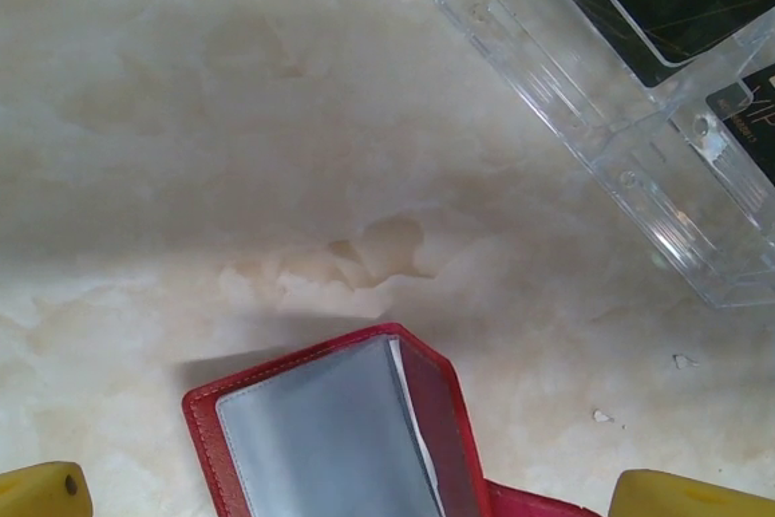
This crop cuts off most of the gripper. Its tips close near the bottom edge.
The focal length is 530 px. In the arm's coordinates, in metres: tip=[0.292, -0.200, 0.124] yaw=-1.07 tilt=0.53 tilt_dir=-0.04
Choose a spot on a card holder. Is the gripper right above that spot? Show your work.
Card holder: pixel (327, 490)
Going straight down, the gripper lands at: (268, 393)
Gap right in the image ~ 0.022 m
Gap up in the image ~ -0.037 m
Image right, in the arm's axes = (cos(yaw), sin(yaw)) = (cos(-1.07), sin(-1.07)) = (0.480, -0.877)
Image up, in the arm's axes = (-sin(yaw), cos(yaw)) = (0.877, 0.480)
Move = gap right * image right + gap up * image up = 0.022 * (0.480, -0.877) + (-0.037) * (0.877, 0.480) = (-0.022, -0.037) m
Goal = tip + move = (0.292, -0.200) + (-0.022, -0.037) = (0.270, -0.237) m
Distance to move = sqrt((-0.022)**2 + (-0.037)**2) = 0.043 m
Lined up (within 0.02 m)? 0.043 >= 0.02, so no
